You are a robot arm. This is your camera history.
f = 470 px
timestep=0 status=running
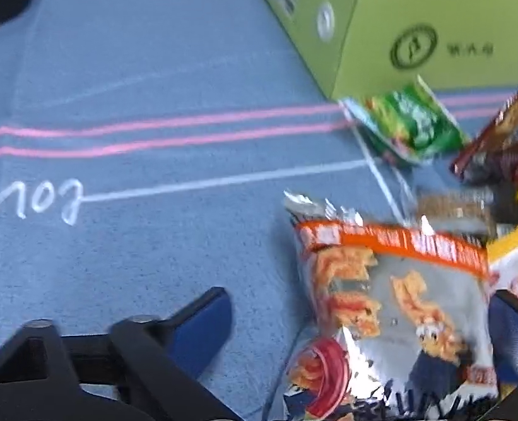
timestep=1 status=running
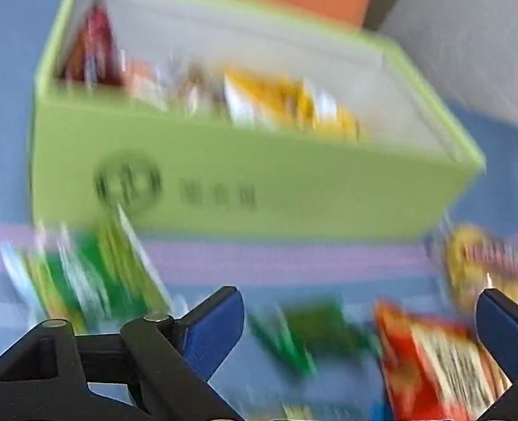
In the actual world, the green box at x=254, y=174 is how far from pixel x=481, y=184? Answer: ~33.4 cm.
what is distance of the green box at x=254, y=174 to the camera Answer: ~24.7 cm.
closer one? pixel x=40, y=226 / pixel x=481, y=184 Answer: Pixel x=40, y=226.
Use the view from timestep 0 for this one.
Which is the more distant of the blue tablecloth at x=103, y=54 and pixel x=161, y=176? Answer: The blue tablecloth at x=103, y=54.
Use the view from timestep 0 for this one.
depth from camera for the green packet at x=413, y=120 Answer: ~24.5 cm.
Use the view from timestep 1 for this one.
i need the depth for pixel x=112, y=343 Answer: ~9.7 cm.
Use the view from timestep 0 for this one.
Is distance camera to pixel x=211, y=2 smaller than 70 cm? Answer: Yes.
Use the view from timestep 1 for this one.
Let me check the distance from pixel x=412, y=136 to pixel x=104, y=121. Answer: ~25.1 cm.
